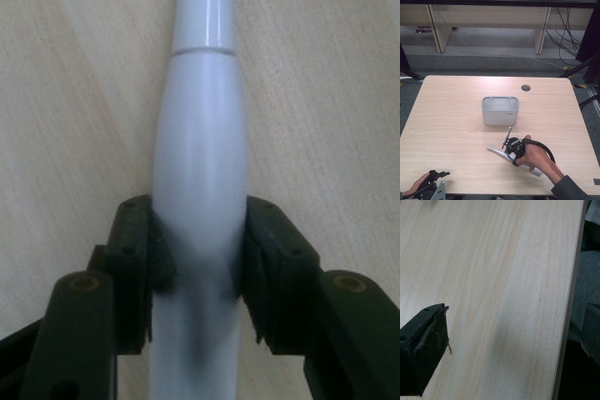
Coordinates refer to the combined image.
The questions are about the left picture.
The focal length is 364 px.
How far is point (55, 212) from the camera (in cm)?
11.3
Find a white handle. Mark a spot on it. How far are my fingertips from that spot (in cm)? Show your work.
Where the fingertips would meet: pixel (189, 221), depth ≈ 11.2 cm
White handle: pixel (200, 167), depth ≈ 8.0 cm
Forward = object depth − fingertip depth = 8.0 − 11.2 = -3.2 cm
Right of the fingertips ≈ 0.0 cm
Down from the fingertips ≈ -1.4 cm
Total distance = √(forward² + right² + down²) = √((-3.2)² + 0.0² + (-1.4)²) = 3.5 cm
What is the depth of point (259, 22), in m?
0.103
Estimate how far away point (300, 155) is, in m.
0.110
